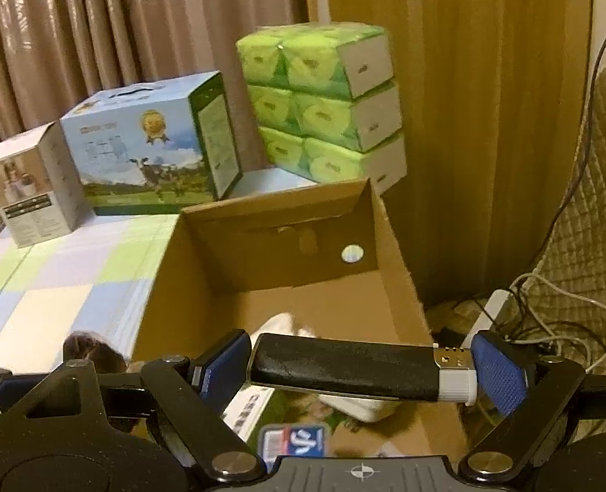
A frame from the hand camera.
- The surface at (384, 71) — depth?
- 56.1 cm
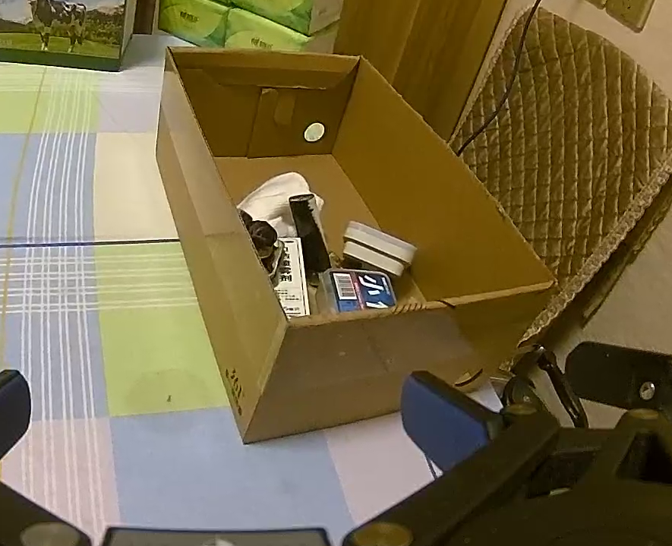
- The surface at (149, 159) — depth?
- 56.1 cm
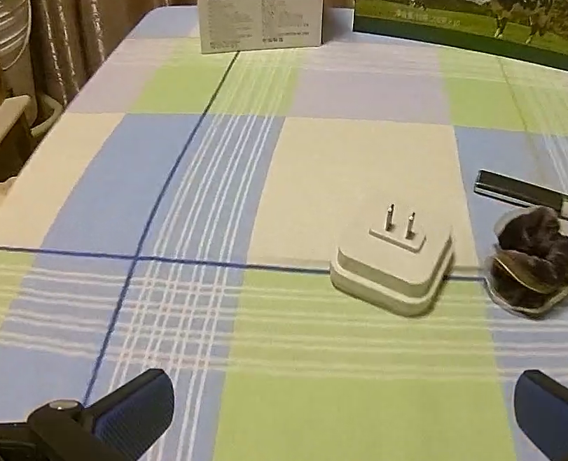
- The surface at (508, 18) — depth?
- 50.7 cm
